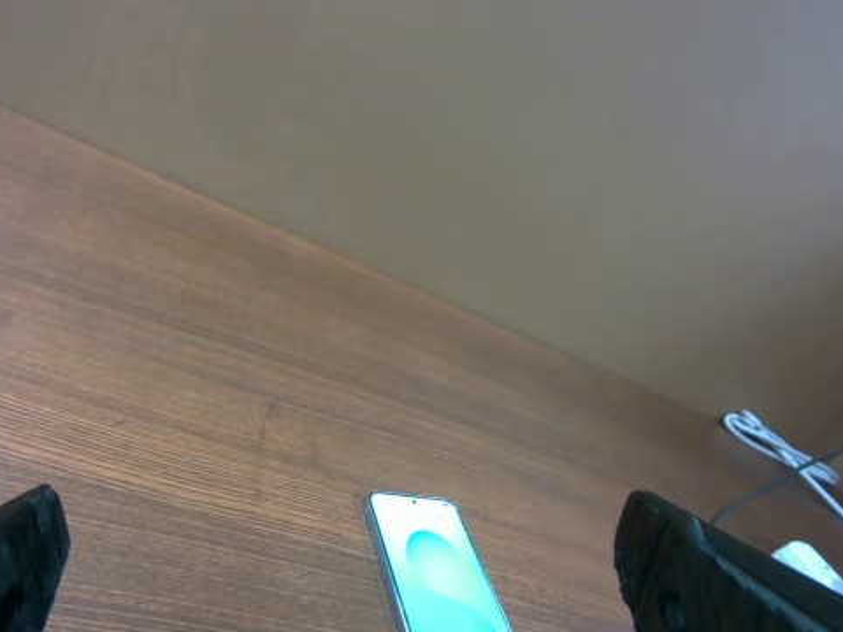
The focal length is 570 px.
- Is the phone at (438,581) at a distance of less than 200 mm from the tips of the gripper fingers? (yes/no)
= no
